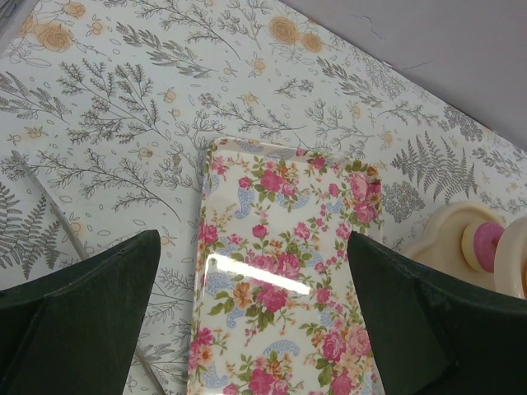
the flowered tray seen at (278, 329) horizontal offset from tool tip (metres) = 0.023 right
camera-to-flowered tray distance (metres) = 0.326
